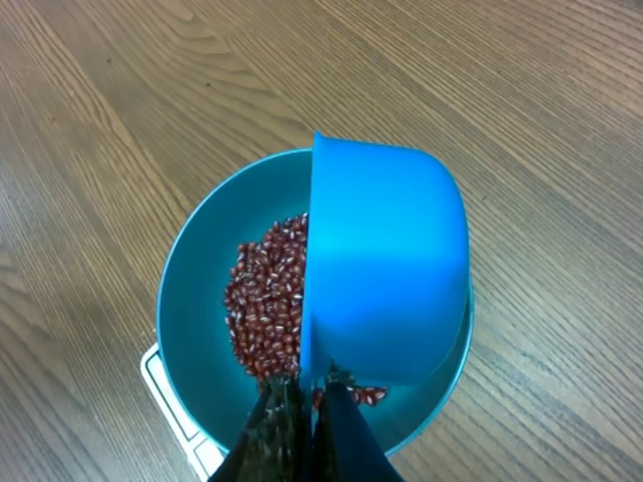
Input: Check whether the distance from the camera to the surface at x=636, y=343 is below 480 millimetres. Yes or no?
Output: Yes.
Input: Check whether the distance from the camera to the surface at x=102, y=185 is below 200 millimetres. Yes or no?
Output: No.
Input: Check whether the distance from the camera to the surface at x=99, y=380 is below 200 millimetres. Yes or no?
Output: No.
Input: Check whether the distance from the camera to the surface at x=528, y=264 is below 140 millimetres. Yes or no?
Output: No.
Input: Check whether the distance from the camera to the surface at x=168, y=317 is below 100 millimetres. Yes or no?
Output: No.
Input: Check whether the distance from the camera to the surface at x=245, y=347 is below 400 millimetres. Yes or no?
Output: Yes.
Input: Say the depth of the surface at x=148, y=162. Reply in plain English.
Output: Maybe 396 millimetres.
